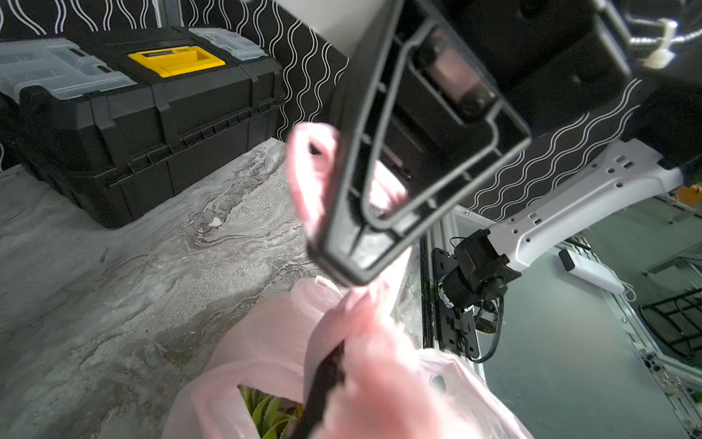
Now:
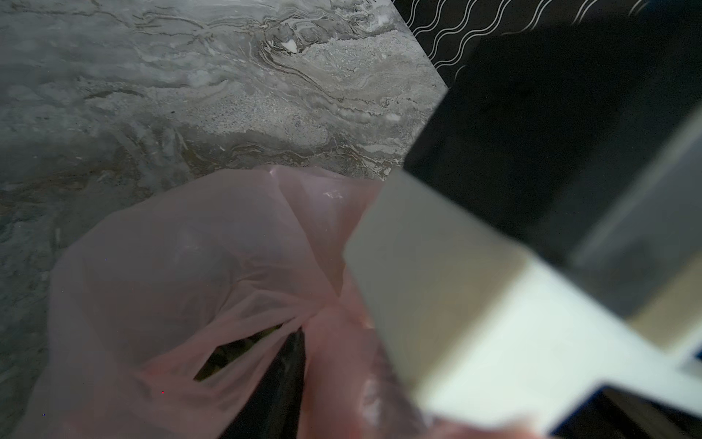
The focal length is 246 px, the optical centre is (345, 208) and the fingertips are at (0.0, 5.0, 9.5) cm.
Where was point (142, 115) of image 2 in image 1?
[125, 348]
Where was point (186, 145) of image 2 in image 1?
[165, 348]
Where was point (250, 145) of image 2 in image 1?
[213, 315]
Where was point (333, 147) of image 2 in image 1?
[276, 272]
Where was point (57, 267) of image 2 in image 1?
out of view
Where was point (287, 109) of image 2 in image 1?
[231, 268]
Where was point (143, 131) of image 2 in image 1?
[129, 360]
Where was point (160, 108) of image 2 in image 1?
[136, 334]
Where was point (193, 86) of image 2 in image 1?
[155, 300]
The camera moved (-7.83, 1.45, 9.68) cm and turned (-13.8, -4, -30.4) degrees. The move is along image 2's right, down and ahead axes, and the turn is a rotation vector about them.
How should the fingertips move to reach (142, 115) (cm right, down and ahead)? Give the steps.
In image 1: (125, 348)
Lens distortion: small, but non-square pixels can throw off triangulation
Depth ≈ 21.6 cm
Right of the camera ≈ -17.9 cm
Down from the camera ≈ -7.6 cm
From the fingertips = (right, down, depth) - fingertips = (-17.9, -7.6, 21.6) - (0.0, 5.0, 9.5) = (-17.9, -12.6, 12.1) cm
Between the fingers? no
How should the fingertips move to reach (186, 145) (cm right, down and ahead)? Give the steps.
In image 1: (165, 348)
Lens distortion: small, but non-square pixels can throw off triangulation
Depth ≈ 22.8 cm
Right of the camera ≈ -14.8 cm
Down from the camera ≈ -5.4 cm
From the fingertips = (right, down, depth) - fingertips = (-14.8, -5.4, 22.8) - (0.0, 5.0, 9.5) = (-14.8, -10.4, 13.3) cm
Between the fingers? no
